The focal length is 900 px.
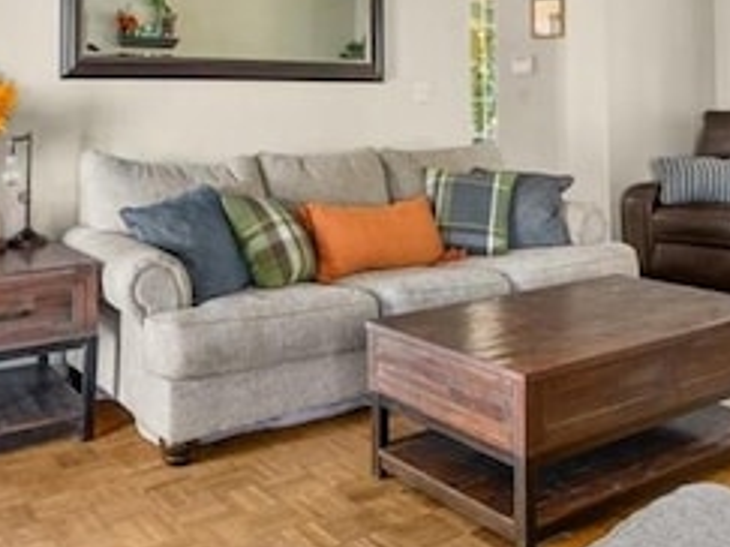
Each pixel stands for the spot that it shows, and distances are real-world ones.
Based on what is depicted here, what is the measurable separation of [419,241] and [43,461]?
5.33 ft

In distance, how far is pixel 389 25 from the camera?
449 cm

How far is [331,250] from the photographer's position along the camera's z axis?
11.4ft

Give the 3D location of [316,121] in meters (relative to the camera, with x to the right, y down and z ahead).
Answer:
(-0.24, -0.75, 4.31)

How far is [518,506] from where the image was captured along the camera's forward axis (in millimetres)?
2327

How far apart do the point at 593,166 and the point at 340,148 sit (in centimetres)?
217

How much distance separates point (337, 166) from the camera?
3.97 m

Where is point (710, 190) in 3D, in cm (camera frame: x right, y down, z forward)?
(202, -51, 528)

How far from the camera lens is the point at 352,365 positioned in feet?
10.4

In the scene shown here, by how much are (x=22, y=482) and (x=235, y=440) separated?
672 millimetres

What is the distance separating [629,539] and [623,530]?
3 centimetres

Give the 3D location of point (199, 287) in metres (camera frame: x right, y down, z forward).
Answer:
(-0.55, 0.03, 3.03)

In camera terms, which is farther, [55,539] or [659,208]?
[659,208]

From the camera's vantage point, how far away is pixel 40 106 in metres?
3.55

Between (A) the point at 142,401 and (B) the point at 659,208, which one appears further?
(B) the point at 659,208

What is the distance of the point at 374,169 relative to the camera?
4.07 metres

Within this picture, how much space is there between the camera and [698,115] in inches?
241

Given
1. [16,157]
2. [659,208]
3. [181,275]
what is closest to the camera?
[181,275]

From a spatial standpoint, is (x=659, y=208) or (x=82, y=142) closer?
(x=82, y=142)

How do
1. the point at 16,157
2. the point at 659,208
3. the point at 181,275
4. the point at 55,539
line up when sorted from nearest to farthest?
the point at 55,539, the point at 181,275, the point at 16,157, the point at 659,208

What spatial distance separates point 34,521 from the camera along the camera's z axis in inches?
101

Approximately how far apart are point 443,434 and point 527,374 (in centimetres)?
49

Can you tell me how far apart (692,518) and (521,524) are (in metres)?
0.84
